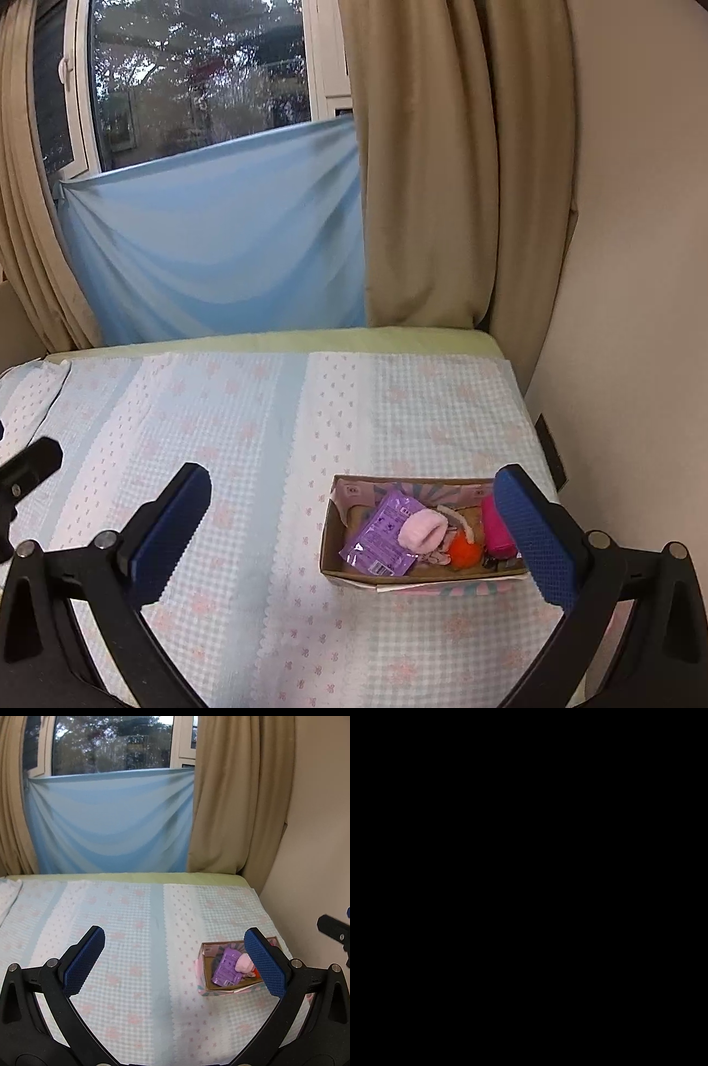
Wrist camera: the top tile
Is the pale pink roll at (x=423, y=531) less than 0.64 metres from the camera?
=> yes
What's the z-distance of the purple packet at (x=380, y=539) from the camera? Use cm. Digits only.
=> 45.9
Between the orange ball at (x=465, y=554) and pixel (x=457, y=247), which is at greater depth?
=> pixel (x=457, y=247)
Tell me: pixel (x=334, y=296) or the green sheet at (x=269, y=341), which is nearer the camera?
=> green sheet at (x=269, y=341)
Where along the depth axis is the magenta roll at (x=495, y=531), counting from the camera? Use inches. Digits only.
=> 16.2
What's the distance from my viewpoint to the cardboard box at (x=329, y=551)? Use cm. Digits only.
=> 43.9
